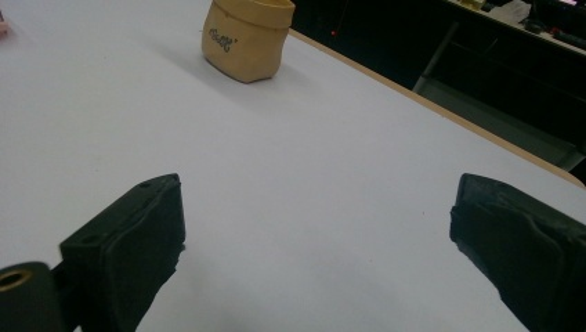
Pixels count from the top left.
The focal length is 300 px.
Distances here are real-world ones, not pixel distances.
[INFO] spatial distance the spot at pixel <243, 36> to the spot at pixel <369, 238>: 8.1 inches.
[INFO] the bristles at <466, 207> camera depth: Not found.
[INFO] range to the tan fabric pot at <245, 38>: 10.8 inches.
